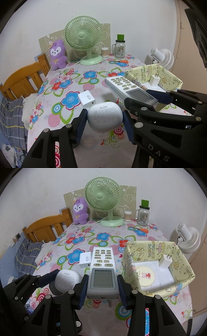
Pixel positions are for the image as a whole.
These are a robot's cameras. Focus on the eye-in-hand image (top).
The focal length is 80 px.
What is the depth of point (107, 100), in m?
0.280
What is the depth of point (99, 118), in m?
0.104
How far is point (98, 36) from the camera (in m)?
0.362
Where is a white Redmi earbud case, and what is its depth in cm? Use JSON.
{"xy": [105, 117], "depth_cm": 10.5}
